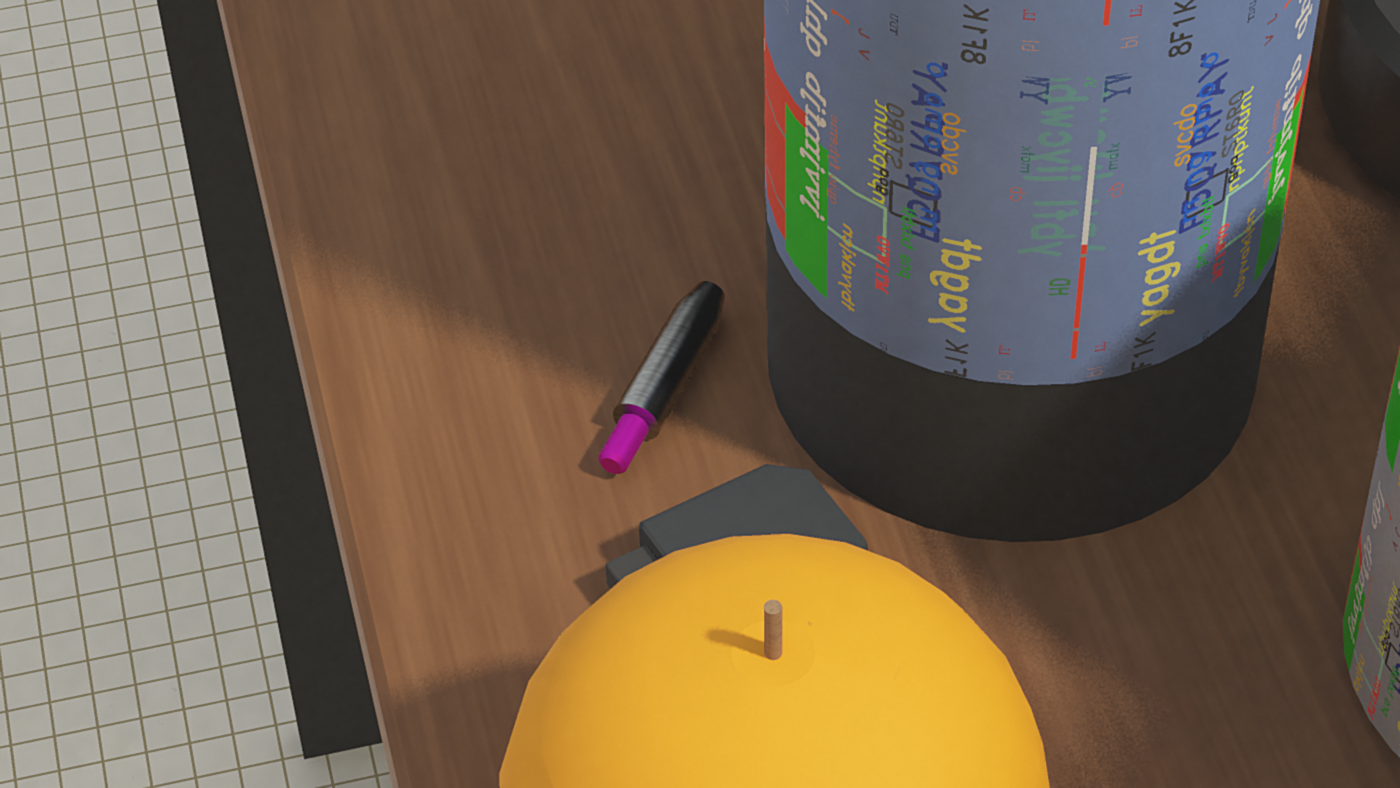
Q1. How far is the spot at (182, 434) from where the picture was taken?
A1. ~173.7 centimeters

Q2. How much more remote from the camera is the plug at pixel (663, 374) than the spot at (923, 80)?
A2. ~8.8 centimeters

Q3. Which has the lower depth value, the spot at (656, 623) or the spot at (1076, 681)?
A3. the spot at (656, 623)

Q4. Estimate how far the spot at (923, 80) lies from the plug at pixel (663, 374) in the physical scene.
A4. ~10.5 centimeters

